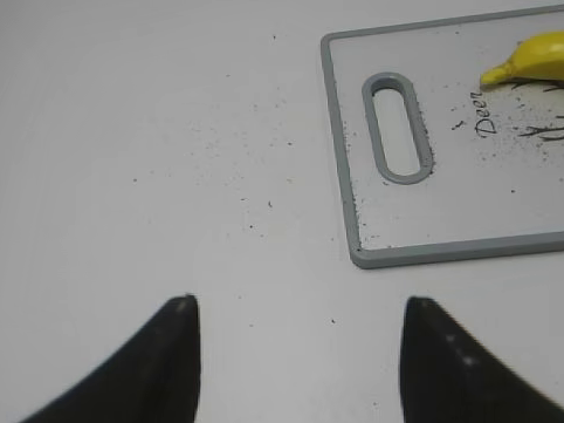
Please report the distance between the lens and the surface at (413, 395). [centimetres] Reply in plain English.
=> The photo places the surface at (413, 395) at a depth of 11.0 cm.
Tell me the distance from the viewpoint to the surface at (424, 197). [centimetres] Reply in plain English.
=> From the viewpoint of this photo, the surface at (424, 197) is 38.7 cm away.
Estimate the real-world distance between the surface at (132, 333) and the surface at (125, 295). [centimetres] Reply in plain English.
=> The 3D distance between the surface at (132, 333) and the surface at (125, 295) comes to 2.7 cm.
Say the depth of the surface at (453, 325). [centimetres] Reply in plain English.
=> The surface at (453, 325) sits 10.5 cm from the camera.
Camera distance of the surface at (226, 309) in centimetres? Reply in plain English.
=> Relative to the camera, the surface at (226, 309) sits at a depth of 36.4 cm.
